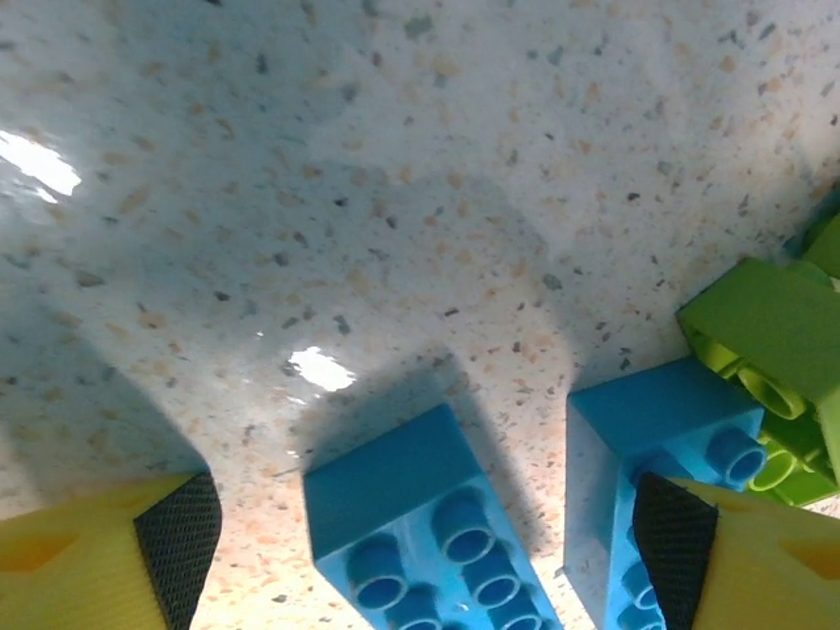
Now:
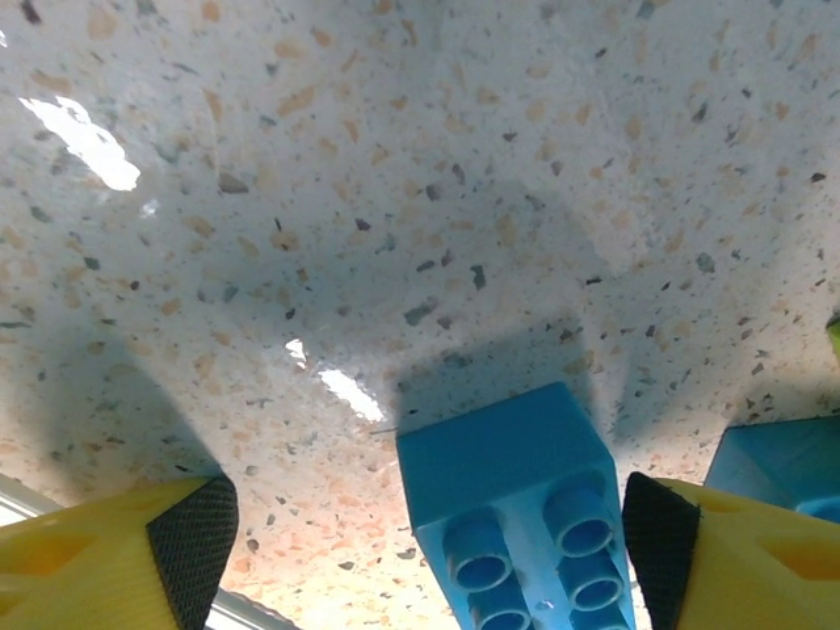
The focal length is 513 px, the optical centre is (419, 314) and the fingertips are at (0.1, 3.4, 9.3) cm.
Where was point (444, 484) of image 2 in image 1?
[341, 516]
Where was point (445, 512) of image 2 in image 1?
[342, 541]
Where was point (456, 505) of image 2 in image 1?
[351, 534]
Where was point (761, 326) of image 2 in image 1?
[618, 327]
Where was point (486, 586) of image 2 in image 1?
[388, 603]
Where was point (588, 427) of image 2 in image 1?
[465, 445]
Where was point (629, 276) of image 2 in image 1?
[484, 303]
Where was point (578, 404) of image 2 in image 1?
[460, 423]
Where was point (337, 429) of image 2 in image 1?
[241, 477]
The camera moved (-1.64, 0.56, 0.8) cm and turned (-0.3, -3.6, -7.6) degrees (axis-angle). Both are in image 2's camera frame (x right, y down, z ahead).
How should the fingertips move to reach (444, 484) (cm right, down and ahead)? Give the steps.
Match in image 1: (341, 516)
Lens distortion: small
Corrected for the turn = (341, 516) rotated by (0.3, 3.6, 7.6) degrees = (348, 501)
Shift in x = 348 - 444 = -96 px
Pixels from centre = 348 - 419 = -71 px
Depth = (focal length * move right - pixels from centre * move ahead) / shift = (513 * (-1.64) - (-71) * 0.8) / (-96) = (-841.32 - (-56.8)) / (-96) = -784.52 / (-96) = 8.2 cm
Right of the camera = (x - centre x) * depth / focal length = (444 - 419) * 8.2 / 513 = 0.4 cm
Down from the camera = (y - centre y) * depth / focal length = (484 - 314) * 8.2 / 513 = 2.7 cm
From the fingertips = (right, down, depth) - fingertips = (0.4, 2.7, 8.2) - (0.1, 3.4, 9.3) = (0.3, -0.7, -1.1) cm
If I closed now, would that point be between the fingertips? maybe
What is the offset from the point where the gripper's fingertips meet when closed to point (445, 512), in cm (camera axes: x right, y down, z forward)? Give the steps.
Match in image 1: (342, 541)
Lens distortion: small
Corrected for the turn = (342, 541) rotated by (0.3, 3.6, 7.6) degrees = (346, 526)
Shift in x = 346 - 445 = -99 px
Pixels from centre = 346 - 419 = -73 px
Depth = (focal length * move right - pixels from centre * move ahead) / shift = (513 * (-1.64) - (-73) * 0.8) / (-99) = (-841.32 - (-58.4)) / (-99) = -782.92 / (-99) = 7.9 cm
Right of the camera = (x - centre x) * depth / focal length = (445 - 419) * 7.9 / 513 = 0.4 cm
Down from the camera = (y - centre y) * depth / focal length = (512 - 314) * 7.9 / 513 = 3.0 cm
From the fingertips = (right, down, depth) - fingertips = (0.4, 3.0, 7.9) - (0.1, 3.4, 9.3) = (0.3, -0.4, -1.4) cm
If I closed now, would that point be between the fingertips? yes
